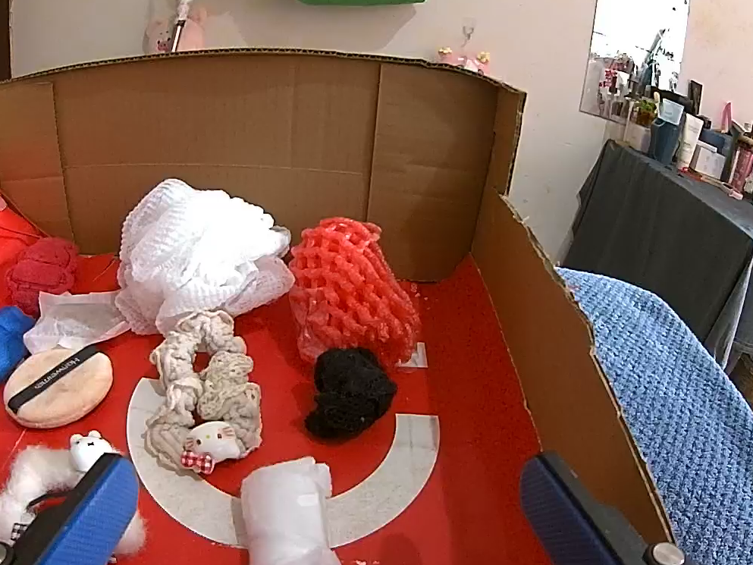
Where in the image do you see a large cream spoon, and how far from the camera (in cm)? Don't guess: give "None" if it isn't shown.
None
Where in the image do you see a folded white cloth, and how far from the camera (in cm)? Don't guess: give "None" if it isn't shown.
(293, 537), 12.9 cm
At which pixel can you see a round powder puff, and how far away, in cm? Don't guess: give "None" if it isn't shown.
(58, 385), 17.8 cm
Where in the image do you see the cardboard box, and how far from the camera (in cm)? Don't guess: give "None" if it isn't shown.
(251, 131), 25.3 cm
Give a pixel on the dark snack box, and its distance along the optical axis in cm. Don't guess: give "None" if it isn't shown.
None
